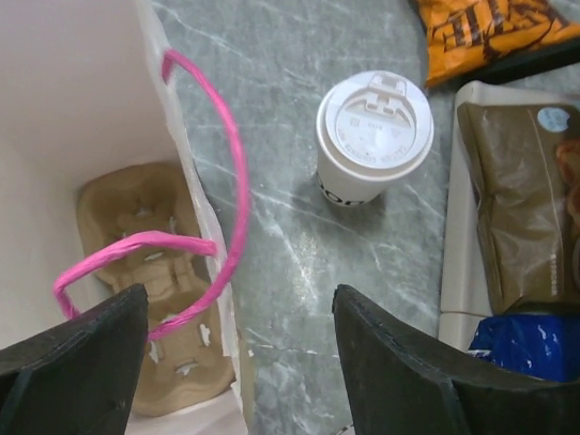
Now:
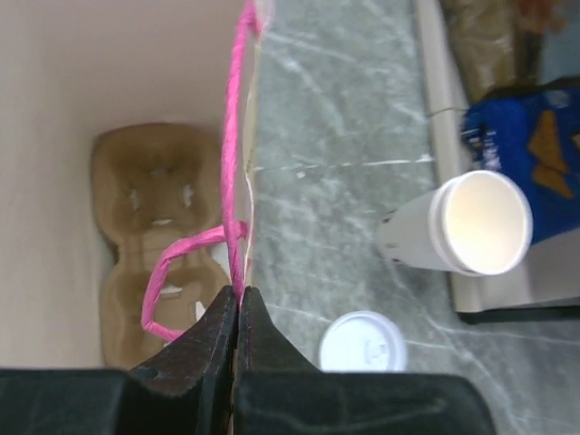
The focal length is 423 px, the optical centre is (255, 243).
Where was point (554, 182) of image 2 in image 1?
out of view
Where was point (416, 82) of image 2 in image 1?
[433, 266]
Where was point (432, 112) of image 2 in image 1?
[442, 310]
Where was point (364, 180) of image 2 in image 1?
[329, 375]
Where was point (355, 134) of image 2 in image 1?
[332, 317]
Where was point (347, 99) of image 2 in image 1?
[331, 275]
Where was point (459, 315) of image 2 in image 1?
out of view
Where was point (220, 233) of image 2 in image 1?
moved
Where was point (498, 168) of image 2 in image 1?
hidden
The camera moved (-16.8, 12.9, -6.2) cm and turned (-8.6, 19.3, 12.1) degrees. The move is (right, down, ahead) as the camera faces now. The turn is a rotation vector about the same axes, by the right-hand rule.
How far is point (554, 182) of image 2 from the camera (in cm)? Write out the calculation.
Same point in image 1: out of view, so can't triangulate
Estimated depth ≈ 46.4 cm
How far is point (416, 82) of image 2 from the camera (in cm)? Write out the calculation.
Same point in image 1: (433, 266)
Lens distortion: small
With the camera's turn undone = (433, 266) rotated by (8.6, -19.3, -12.1) degrees = (277, 182)
Shift in x = 277 - 416 = -139 px
Pixels from centre = 277 - 255 = 22 px
Depth = (focal length × move right - pixels from centre × move ahead) / shift = (423 × (-16.8) - 22 × (-6.2)) / (-139) = (-7106.4 - (-136.4)) / (-139) = -6970 / (-139) = 50.1 cm
